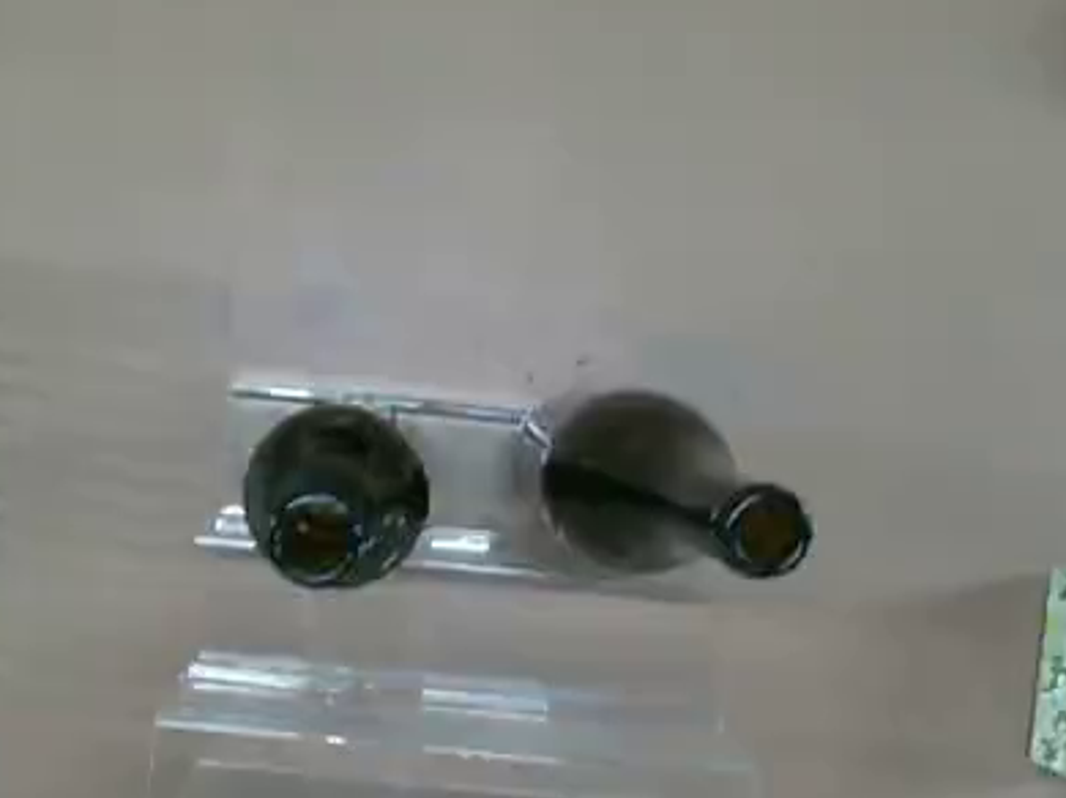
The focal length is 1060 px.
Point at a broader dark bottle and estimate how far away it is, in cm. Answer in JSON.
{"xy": [334, 493], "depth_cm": 29.0}
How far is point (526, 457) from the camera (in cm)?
63.2
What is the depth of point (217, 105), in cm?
61.4
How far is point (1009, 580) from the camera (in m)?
0.64
